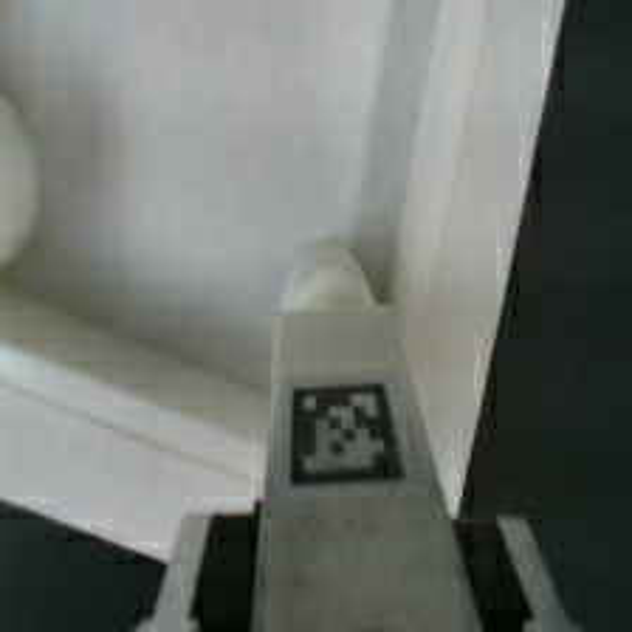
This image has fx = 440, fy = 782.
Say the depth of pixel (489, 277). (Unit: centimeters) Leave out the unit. 12.9
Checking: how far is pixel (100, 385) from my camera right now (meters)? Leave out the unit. 0.130
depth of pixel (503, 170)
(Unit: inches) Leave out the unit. 4.9
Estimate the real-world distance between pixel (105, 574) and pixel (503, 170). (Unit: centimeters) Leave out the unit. 15.9
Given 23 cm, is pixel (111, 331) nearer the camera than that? yep
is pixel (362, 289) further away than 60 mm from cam yep
